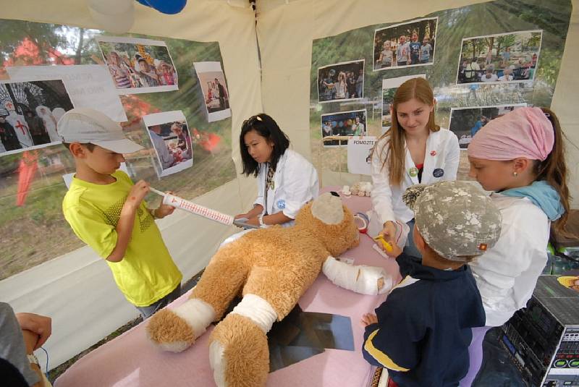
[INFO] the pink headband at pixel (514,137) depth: 78.6 cm.
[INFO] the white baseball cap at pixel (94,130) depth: 90.1 cm.
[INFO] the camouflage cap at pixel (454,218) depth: 63.6 cm.
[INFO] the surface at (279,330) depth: 91.9 cm.
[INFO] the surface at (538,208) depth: 78.9 cm.
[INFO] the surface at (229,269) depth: 96.0 cm.
